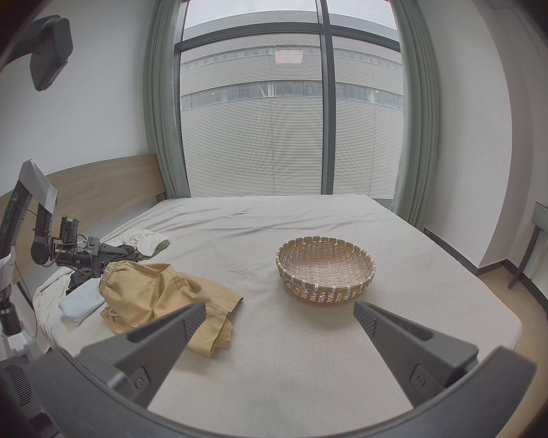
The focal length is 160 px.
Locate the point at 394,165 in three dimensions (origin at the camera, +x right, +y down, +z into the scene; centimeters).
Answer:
(113.5, -51.0, 124.5)

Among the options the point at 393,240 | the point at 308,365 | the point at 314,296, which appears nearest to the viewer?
the point at 308,365

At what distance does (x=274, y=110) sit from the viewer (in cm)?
127.4

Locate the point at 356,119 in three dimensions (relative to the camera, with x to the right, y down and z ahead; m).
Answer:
(0.708, -0.872, 1.156)

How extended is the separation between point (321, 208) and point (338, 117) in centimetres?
84.6

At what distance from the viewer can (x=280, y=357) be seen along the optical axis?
0.245m

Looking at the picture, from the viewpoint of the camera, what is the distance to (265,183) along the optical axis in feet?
4.938

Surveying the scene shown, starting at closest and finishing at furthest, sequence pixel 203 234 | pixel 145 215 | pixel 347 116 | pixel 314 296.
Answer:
pixel 314 296, pixel 203 234, pixel 145 215, pixel 347 116

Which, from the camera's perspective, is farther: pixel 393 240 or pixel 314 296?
pixel 393 240

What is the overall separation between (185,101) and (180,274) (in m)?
1.710

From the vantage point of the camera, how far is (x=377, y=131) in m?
1.165

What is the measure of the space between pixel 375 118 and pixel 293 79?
800 millimetres

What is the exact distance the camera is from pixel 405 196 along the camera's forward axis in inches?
47.72

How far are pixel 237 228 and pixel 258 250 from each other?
23.0 centimetres

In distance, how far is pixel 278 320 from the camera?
0.327 meters

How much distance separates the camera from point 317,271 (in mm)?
492

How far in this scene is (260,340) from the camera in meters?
0.282

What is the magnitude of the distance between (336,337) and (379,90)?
5.861 ft

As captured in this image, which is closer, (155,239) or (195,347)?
(195,347)

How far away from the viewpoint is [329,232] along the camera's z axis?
71.5 cm

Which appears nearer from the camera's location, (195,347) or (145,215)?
(195,347)

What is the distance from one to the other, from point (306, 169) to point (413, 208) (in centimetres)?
112.8

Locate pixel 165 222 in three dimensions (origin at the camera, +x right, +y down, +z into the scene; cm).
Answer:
(-69.1, 2.0, 90.5)
